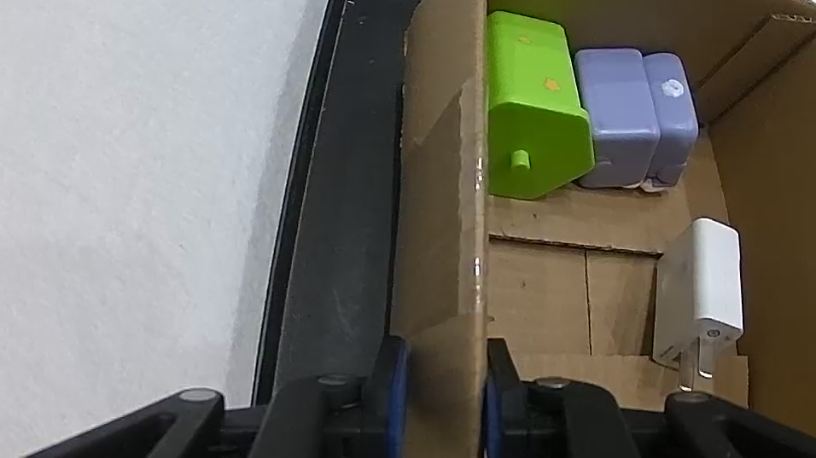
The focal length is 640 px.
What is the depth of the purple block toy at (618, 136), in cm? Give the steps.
Real span ≈ 5.5 cm
Opposite edges: (616, 49), (620, 186)
Span in pixels = sqrt((620 - 616)^2 + (186 - 49)^2) = 137 px
Distance from the camera = focal length * real span / span in pixels = 640 * 5.5 / 137 = 25.7 cm
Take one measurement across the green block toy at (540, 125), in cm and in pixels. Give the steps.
Real span ≈ 6.7 cm
Opposite edges: (539, 20), (541, 196)
Span in pixels = sqrt((541 - 539)^2 + (196 - 20)^2) = 176 px
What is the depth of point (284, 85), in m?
0.258
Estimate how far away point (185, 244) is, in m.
0.220
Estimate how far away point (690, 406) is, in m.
0.091
